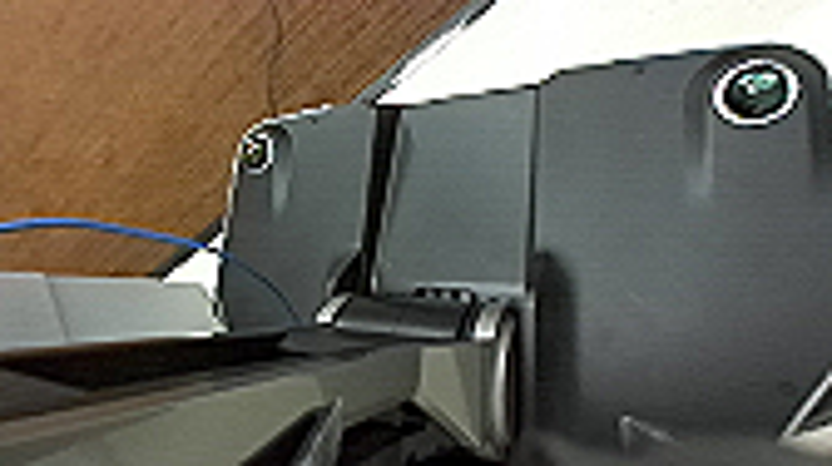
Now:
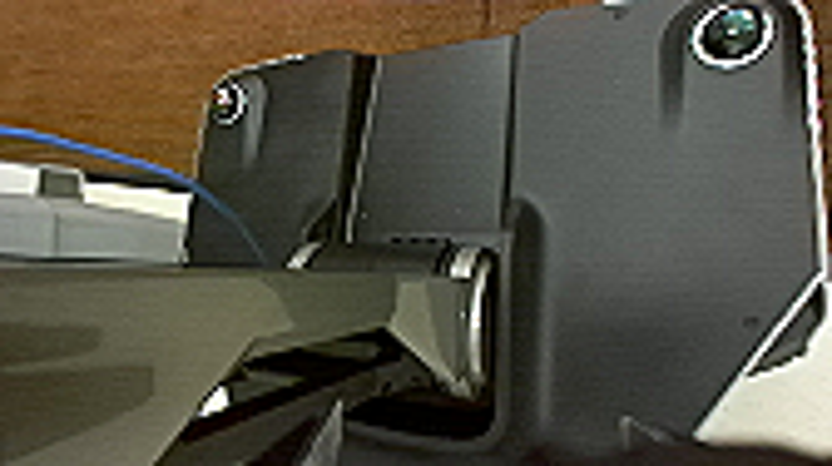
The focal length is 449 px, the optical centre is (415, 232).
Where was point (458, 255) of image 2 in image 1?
[482, 312]
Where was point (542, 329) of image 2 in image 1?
[567, 388]
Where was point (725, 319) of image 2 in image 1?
[757, 384]
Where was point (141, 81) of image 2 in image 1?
[176, 121]
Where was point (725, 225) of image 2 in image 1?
[754, 286]
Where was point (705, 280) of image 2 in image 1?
[735, 342]
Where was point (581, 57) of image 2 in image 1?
[602, 113]
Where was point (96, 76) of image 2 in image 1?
[135, 116]
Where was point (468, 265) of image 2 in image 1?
[492, 322]
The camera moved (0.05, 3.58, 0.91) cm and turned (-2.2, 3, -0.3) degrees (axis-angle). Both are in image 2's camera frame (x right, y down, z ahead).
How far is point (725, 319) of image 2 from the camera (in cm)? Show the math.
Match in image 1: (757, 384)
Lens distortion: small
Corrected for the turn = (757, 384) rotated by (2.2, -3, 0.3) degrees = (717, 361)
Parallax in y = 361 - 319 = 42 px
Pixels from centre = 361 - 232 = 129 px
Depth = (focal length · move down - pixels from centre · move ahead) / parallax = (449 · 3.58 - 129 · 0.91) / 42 = (1607.42 - 117.39) / 42 = 1490.03 / 42 = 35.5 cm
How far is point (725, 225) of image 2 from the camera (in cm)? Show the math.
Match in image 1: (754, 286)
Lens distortion: small
Corrected for the turn = (754, 286) rotated by (2.2, -3, 0.3) degrees = (717, 269)
Parallax in y = 269 - 225 = 44 px
Pixels from centre = 269 - 232 = 37 px
Depth = (focal length · move down - pixels from centre · move ahead) / parallax = (449 · 3.58 - 37 · 0.91) / 44 = (1607.42 - 33.67) / 44 = 1573.75 / 44 = 35.8 cm
